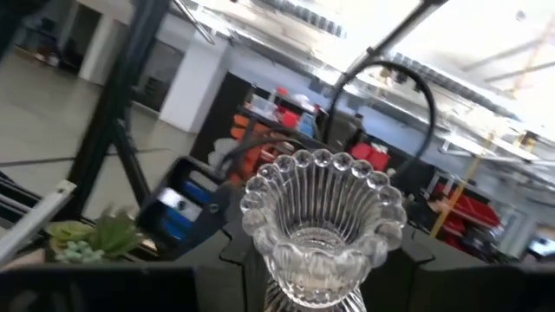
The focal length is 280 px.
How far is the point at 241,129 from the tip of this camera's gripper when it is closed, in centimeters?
247.3

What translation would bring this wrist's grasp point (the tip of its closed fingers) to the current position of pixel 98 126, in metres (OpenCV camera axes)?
(-0.292, -0.068, 0.326)

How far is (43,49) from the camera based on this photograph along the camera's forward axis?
4.157 metres

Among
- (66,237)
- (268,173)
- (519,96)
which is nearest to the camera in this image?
(268,173)

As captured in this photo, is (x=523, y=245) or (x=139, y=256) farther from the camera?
(x=523, y=245)

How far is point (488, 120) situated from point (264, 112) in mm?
3402

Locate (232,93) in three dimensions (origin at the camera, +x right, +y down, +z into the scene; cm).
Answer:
(-58.7, -82.6, 358.5)

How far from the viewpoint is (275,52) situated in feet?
14.056

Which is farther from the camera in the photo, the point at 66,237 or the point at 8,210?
the point at 8,210

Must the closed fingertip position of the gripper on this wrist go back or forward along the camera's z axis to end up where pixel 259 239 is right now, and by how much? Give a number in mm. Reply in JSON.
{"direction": "back", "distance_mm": 43}

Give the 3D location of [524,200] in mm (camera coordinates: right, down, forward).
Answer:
(3673, 639, 4171)

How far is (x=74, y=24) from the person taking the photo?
13.510 feet

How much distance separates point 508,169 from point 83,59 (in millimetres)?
6620

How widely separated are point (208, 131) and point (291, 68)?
1.727 m

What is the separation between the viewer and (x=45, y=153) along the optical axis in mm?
2310

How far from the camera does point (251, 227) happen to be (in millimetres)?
69

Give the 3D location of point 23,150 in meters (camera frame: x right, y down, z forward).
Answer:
(-2.028, -0.061, 2.214)

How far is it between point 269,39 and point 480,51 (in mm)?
2684

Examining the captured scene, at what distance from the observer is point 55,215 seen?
16.57 inches

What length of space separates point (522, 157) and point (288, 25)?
3.850 m

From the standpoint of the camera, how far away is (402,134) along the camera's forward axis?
4.347 m

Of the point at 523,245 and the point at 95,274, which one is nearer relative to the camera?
the point at 95,274

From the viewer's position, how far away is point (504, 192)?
165.73 inches

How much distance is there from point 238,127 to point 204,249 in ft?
8.316

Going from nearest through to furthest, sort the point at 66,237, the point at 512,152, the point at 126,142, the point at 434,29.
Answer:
the point at 66,237, the point at 126,142, the point at 434,29, the point at 512,152

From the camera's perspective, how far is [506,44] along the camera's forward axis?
2.906 m

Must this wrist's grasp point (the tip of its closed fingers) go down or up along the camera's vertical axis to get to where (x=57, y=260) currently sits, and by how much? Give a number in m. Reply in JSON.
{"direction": "down", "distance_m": 0.111}
